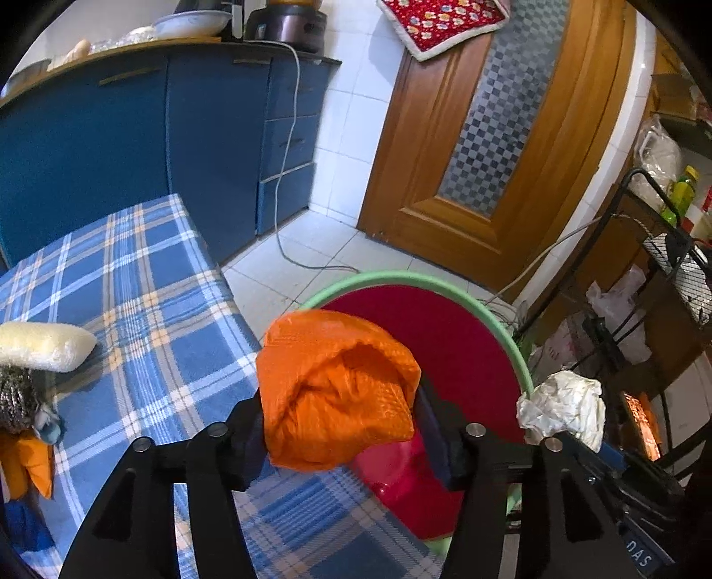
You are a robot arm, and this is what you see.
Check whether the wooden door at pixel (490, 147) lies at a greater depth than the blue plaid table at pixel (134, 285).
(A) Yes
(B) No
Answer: A
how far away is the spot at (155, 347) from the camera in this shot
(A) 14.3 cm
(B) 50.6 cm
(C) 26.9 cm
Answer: A
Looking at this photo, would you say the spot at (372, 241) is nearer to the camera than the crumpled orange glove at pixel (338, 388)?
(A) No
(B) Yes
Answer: A
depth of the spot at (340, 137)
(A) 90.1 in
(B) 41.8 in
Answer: B
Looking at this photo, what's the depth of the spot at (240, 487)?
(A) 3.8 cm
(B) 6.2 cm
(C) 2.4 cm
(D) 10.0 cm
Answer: B
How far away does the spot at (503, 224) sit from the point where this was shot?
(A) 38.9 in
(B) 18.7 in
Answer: A
